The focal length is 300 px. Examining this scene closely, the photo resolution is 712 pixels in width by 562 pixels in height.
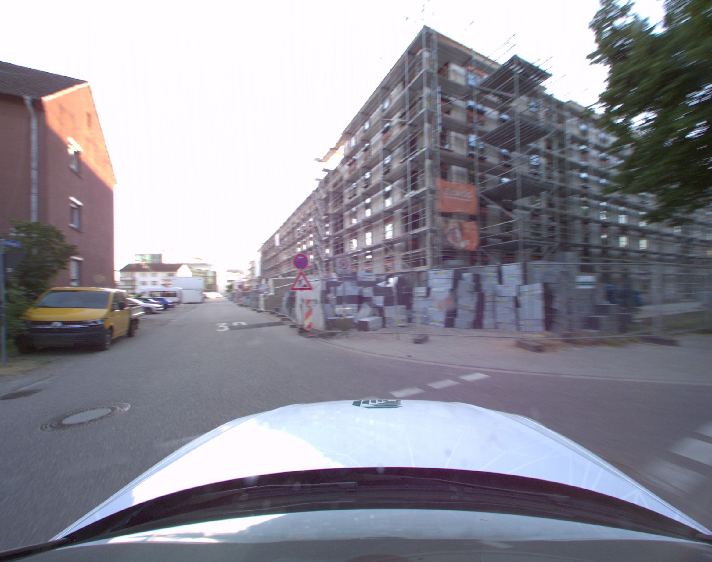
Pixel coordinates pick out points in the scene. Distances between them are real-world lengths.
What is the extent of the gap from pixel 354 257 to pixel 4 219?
1823 cm

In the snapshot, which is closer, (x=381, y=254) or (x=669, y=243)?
(x=381, y=254)

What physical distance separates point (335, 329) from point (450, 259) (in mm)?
7476

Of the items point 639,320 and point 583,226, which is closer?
point 639,320

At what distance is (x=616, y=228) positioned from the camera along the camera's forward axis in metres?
24.1

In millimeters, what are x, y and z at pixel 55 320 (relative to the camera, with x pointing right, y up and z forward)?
(-8443, -1115, 8870)

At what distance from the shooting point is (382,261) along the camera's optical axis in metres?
21.5

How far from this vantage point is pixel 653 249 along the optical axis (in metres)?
28.1

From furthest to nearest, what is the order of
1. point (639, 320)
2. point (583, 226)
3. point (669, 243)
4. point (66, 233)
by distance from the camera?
point (669, 243), point (583, 226), point (639, 320), point (66, 233)

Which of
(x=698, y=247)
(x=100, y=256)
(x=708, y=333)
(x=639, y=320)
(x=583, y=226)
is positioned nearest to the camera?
(x=708, y=333)

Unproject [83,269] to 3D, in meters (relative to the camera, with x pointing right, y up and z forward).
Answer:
(-13.82, 0.55, 15.96)

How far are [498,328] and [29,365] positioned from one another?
1548 cm

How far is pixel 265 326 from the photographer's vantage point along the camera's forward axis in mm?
15879

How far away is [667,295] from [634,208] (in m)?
11.6

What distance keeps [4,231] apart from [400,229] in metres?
17.9

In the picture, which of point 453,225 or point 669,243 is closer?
point 453,225

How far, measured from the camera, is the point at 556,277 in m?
11.4

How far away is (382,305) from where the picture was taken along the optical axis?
38.2 feet

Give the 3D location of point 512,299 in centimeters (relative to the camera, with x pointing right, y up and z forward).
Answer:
(672, -80, 1226)

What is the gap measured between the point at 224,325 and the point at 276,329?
4.93 m

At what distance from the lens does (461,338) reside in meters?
9.04

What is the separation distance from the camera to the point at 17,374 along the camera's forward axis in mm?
7144

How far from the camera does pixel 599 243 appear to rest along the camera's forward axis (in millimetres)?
23943
